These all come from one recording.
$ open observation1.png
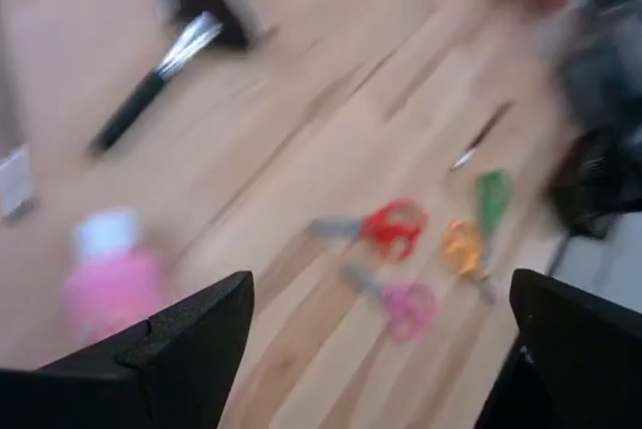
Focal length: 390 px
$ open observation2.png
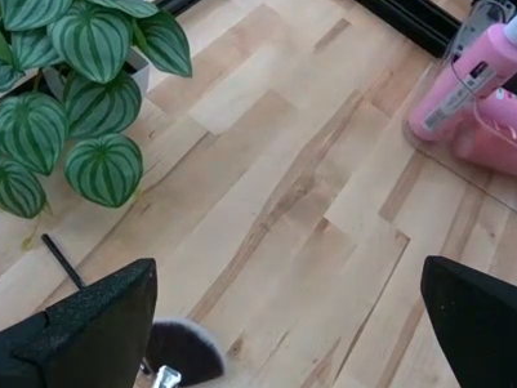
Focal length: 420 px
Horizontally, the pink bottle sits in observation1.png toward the left.
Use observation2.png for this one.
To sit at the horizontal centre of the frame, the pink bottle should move left.
